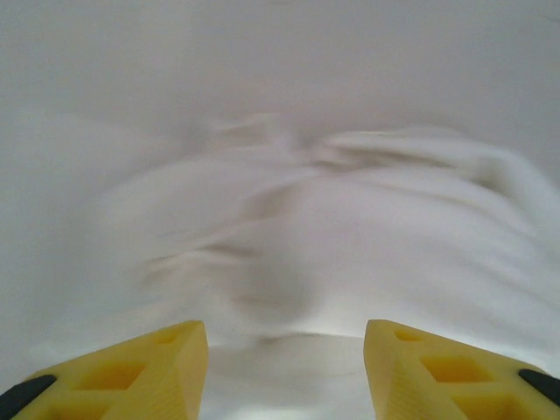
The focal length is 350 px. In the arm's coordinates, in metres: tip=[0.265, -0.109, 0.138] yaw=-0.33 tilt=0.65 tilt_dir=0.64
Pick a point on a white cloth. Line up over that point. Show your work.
White cloth: at (395, 249)
Going straight down, the gripper lands at: (211, 287)
Error right in the image ≈ 0.097 m
Error up in the image ≈ 0.019 m
Image right, in the arm's axes = (cos(yaw), sin(yaw)) = (cos(-0.33), sin(-0.33)) = (0.946, -0.324)
Image up, in the arm's axes = (-sin(yaw), cos(yaw)) = (0.324, 0.946)
Move = error right × image right + error up × image up = 0.097 × (0.946, -0.324) + 0.019 × (0.324, 0.946) = (0.098, -0.013) m
Goal = tip + move = (0.265, -0.109) + (0.098, -0.013) = (0.363, -0.122) m
Length of the move = √(0.098² + (-0.013)²) = 0.099 m
Lined up before the move (within 0.02 m)? 0.099 ≥ 0.02, so no
